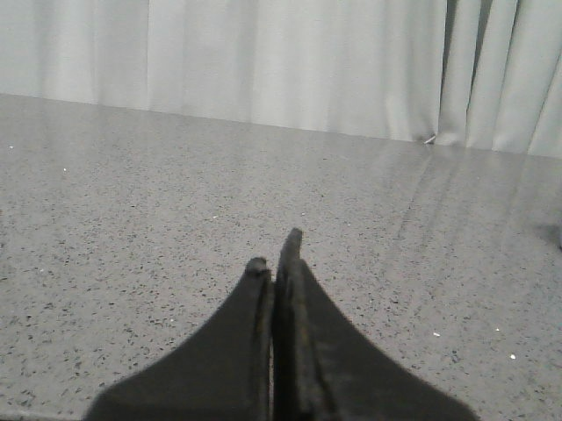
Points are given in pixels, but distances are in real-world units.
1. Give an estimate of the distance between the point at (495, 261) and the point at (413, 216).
9.6 centimeters
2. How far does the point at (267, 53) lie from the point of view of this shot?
74.0 centimeters
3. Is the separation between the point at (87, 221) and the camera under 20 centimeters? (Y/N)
N
